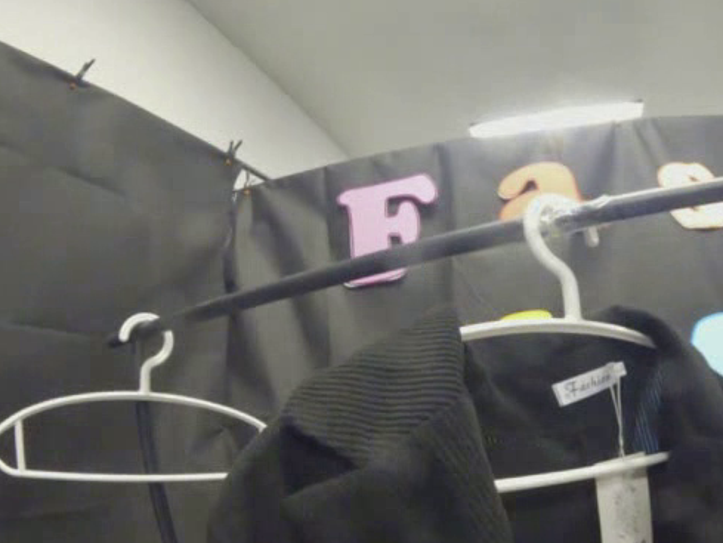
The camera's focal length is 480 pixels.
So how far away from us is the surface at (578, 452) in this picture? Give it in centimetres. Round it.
~26 centimetres
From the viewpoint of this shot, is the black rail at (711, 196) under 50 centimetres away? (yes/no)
Yes
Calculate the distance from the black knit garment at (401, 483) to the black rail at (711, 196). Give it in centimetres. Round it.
~29 centimetres
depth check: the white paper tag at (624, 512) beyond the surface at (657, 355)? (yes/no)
No
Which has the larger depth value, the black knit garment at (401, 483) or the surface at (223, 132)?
The surface at (223, 132)
